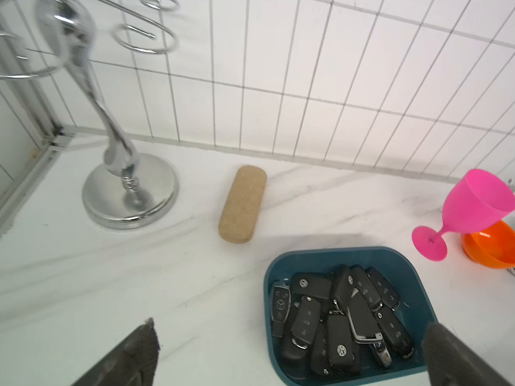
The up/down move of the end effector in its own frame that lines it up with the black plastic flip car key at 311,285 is 8.6 in down.
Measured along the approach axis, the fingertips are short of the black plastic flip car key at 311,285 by 9.0 in.
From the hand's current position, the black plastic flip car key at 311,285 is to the right.
